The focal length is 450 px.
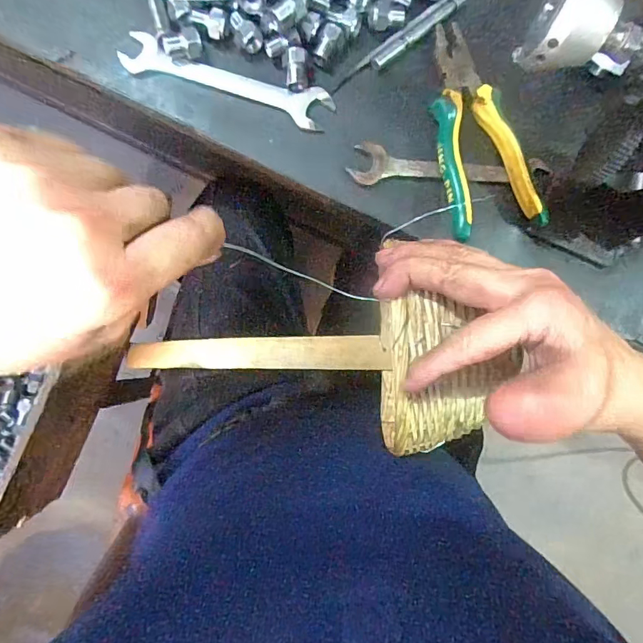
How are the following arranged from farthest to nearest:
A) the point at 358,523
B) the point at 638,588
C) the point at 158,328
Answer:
1. the point at 638,588
2. the point at 158,328
3. the point at 358,523

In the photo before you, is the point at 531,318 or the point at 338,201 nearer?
the point at 531,318

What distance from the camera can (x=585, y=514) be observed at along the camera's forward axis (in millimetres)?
1097

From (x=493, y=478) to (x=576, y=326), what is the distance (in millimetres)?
1155

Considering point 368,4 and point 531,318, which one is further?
point 368,4

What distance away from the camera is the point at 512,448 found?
120.0 centimetres

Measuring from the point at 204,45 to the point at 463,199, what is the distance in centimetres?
25.4

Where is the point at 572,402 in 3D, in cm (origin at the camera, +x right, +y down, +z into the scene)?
(11.3, 3.7, 20.3)

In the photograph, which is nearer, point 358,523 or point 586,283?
point 358,523

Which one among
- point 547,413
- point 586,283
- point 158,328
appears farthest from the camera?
point 158,328

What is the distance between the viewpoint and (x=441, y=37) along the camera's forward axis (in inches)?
15.61

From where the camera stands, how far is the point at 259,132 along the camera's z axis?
0.385m

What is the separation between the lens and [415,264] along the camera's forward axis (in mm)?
246

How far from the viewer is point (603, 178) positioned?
380 mm

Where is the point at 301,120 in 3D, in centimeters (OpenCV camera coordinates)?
(-1.7, -17.5, 38.9)

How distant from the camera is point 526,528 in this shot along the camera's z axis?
1.175m

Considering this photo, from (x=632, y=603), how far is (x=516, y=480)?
0.334 m

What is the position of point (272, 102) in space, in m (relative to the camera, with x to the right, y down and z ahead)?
(-0.042, -0.189, 0.386)

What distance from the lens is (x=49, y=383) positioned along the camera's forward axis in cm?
41.6

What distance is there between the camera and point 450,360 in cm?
22.4

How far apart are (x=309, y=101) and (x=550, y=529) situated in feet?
3.950

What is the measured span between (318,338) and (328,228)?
0.100 m

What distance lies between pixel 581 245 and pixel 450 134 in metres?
0.157
